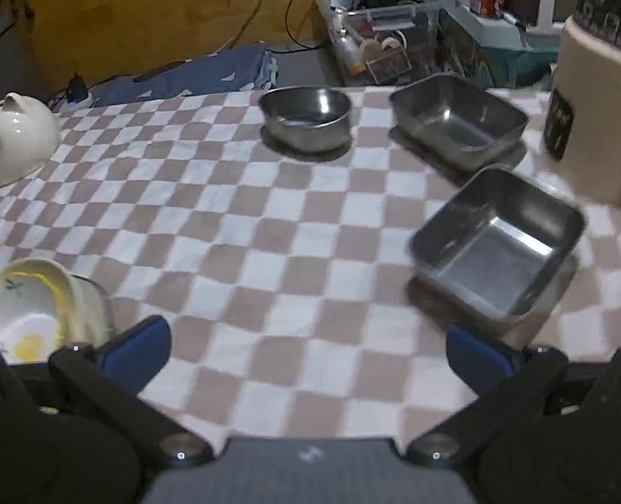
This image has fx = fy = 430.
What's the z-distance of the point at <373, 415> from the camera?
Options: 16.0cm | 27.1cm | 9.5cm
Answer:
27.1cm
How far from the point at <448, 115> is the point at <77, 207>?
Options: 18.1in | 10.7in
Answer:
18.1in
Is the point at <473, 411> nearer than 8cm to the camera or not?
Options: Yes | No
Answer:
Yes
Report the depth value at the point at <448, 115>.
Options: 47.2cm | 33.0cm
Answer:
47.2cm
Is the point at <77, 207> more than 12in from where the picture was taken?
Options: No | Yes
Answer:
Yes
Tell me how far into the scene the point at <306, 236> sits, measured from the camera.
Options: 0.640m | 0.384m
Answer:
0.384m
